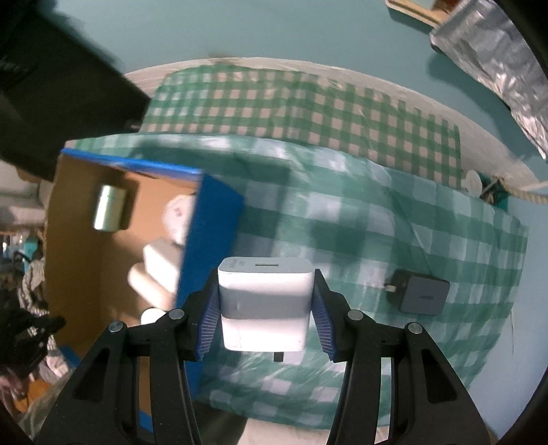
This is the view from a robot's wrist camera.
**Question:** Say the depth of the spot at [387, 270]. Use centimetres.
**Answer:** 20.4

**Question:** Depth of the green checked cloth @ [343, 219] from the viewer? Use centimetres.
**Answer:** 21.5

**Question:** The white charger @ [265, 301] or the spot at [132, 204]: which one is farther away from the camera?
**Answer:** spot at [132, 204]

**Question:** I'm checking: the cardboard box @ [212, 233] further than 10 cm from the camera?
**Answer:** Yes

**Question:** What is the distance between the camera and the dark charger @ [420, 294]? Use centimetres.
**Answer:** 16.2

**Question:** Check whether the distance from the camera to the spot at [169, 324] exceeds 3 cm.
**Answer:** Yes

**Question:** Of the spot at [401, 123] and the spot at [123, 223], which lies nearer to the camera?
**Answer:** spot at [123, 223]

